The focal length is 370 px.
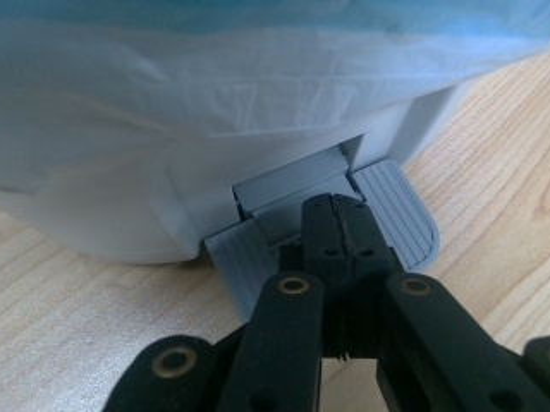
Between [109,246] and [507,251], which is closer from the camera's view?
[109,246]

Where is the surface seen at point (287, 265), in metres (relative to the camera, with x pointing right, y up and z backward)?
(0.003, -0.013, -0.083)

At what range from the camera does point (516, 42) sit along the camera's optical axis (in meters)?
0.050

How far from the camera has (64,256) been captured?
123 millimetres

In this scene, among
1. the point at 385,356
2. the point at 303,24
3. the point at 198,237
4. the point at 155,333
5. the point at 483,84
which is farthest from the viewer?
the point at 483,84

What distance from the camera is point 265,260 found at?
9.2cm

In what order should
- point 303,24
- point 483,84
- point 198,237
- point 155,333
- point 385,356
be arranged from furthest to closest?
1. point 483,84
2. point 155,333
3. point 198,237
4. point 385,356
5. point 303,24

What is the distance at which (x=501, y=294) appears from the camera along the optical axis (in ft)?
0.390

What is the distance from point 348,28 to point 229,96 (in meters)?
0.015

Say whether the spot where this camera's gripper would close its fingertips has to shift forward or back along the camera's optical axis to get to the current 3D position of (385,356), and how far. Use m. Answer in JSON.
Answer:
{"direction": "back", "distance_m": 0.042}

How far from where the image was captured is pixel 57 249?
4.89 inches

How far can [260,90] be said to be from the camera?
0.139 ft

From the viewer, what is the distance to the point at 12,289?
0.391 feet

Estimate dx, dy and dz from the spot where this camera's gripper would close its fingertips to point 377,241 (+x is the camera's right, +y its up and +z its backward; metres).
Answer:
(0.007, 0.000, 0.033)

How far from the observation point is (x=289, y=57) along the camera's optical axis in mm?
40

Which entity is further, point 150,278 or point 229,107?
point 150,278

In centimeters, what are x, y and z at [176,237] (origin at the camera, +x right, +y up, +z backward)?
(-2.5, -0.8, -9.6)

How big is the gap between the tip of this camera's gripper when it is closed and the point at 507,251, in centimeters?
6.7

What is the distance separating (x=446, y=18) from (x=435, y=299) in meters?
0.045

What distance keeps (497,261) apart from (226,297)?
0.092 metres

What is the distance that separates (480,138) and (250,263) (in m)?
0.111

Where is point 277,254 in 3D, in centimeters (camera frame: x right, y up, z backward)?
(0.1, -1.2, -9.3)

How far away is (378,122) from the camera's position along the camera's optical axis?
103mm

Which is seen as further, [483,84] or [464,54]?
[483,84]

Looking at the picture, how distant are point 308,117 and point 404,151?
8.2cm

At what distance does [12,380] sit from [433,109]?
0.141 meters

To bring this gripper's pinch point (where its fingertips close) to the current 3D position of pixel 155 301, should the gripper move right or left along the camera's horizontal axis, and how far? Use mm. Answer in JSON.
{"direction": "left", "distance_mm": 52}
